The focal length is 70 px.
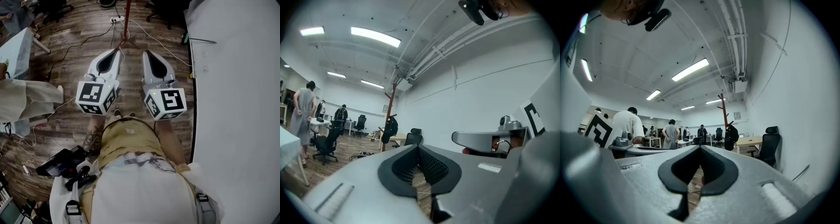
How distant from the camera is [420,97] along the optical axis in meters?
2.571

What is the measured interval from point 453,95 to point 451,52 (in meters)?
0.996

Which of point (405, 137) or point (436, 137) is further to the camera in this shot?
point (405, 137)

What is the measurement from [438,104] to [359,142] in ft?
11.914

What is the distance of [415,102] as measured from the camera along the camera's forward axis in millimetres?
2793

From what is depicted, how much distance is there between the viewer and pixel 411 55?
2066 millimetres

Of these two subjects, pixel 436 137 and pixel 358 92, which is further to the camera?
pixel 358 92

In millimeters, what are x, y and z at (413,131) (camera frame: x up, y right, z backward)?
(-585, -184, -2018)

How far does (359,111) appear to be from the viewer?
350.5cm

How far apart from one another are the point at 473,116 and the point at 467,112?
132 mm

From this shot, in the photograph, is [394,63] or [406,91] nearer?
[394,63]

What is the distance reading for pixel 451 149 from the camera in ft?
3.876

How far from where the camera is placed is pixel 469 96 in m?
1.126

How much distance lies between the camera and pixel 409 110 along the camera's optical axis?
3.181 m

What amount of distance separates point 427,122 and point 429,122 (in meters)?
0.115

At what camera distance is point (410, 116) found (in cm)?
285.2

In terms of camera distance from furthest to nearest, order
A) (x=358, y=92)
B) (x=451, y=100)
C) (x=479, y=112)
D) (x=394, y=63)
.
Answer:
(x=358, y=92), (x=394, y=63), (x=451, y=100), (x=479, y=112)

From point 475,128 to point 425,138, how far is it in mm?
1282

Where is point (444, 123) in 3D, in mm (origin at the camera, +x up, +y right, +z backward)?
(-270, 555, -1479)

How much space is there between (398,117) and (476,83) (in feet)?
13.946

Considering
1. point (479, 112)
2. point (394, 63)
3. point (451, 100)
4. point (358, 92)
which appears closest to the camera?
point (479, 112)

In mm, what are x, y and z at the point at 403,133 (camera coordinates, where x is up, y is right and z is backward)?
(-990, -719, -2941)

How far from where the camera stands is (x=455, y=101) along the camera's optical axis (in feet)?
4.495
